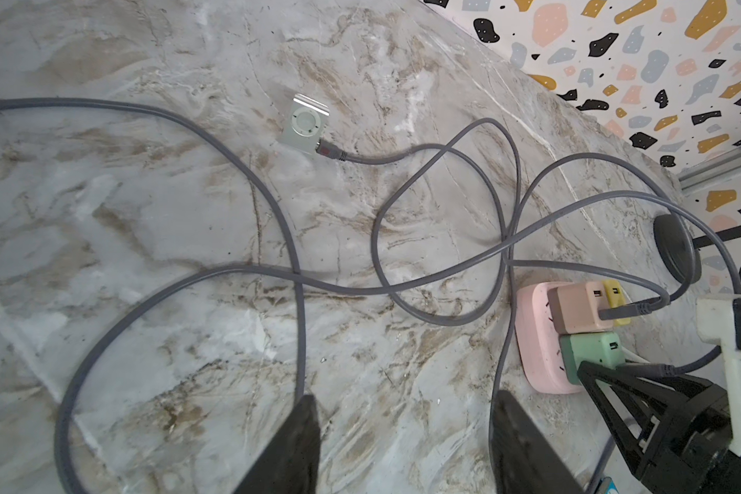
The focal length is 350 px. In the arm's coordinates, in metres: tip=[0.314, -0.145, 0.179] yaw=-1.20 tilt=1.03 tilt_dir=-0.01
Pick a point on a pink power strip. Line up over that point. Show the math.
Pink power strip: at (534, 323)
Spot straight below the gripper: (264, 402)
Gap right in the image ~ 0.228 m
Gap up in the image ~ 0.059 m
Image right, in the arm's axes = (cos(yaw), sin(yaw)) = (cos(-1.20), sin(-1.20)) = (0.362, -0.932)
Image up, in the arm's axes = (-sin(yaw), cos(yaw)) = (0.932, 0.362)
Move = gap right * image right + gap up * image up = 0.228 * (0.362, -0.932) + 0.059 * (0.932, 0.362) = (0.138, -0.191) m
Goal = tip + move = (0.314, -0.145) + (0.138, -0.191) = (0.452, -0.336) m
Length of the move = sqrt(0.138**2 + (-0.191)**2) = 0.236 m
Lined up before the move (within 0.02 m)? 0.236 >= 0.02, so no
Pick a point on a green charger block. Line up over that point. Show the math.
Green charger block: at (597, 347)
Spot straight below the gripper: (264, 402)
Gap right in the image ~ 0.254 m
Gap up in the image ~ 0.037 m
Image right, in the arm's axes = (cos(yaw), sin(yaw)) = (cos(-1.20), sin(-1.20)) = (0.362, -0.932)
Image up, in the arm's axes = (-sin(yaw), cos(yaw)) = (0.932, 0.362)
Move = gap right * image right + gap up * image up = 0.254 * (0.362, -0.932) + 0.037 * (0.932, 0.362) = (0.126, -0.223) m
Goal = tip + move = (0.314, -0.145) + (0.126, -0.223) = (0.440, -0.368) m
Length of the move = sqrt(0.126**2 + (-0.223)**2) = 0.256 m
Lined up before the move (within 0.02 m)? 0.256 >= 0.02, so no
